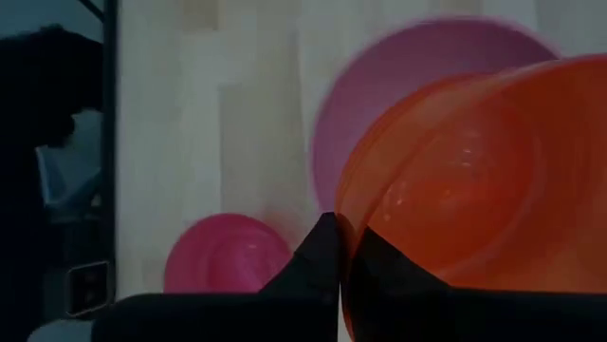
The distance between the camera and the spot at pixel [187, 85] comes out to 32.4cm.
The distance between the camera and the spot at pixel [97, 298] comes out to 29.6cm.
The distance between the camera and the spot at pixel [245, 66] comes out to 31.5cm.
The distance between the camera and the spot at pixel [494, 128] comes out to 11.7cm.
The distance between the camera and the spot at pixel [580, 92] comes out to 10.6cm.
The distance between the camera and the spot at pixel [412, 188] comes out to 12.3cm.
Relative to the camera, the spot at pixel [506, 220] sits at a depth of 13.2cm.
